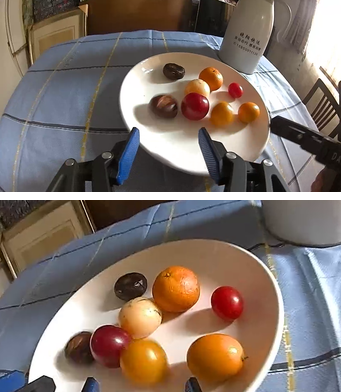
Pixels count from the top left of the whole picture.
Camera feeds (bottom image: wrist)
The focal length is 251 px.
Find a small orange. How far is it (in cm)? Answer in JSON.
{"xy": [143, 362], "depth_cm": 18.9}
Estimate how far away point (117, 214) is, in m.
1.092
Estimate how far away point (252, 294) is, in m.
0.209
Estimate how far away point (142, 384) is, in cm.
19.5
